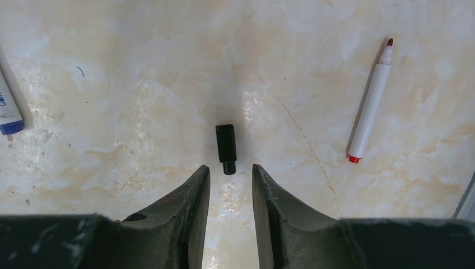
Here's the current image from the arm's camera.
Point to the uncapped red marker, then give the depth in inches.
[367, 106], 7 inches

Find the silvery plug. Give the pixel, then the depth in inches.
I can't see the silvery plug here.

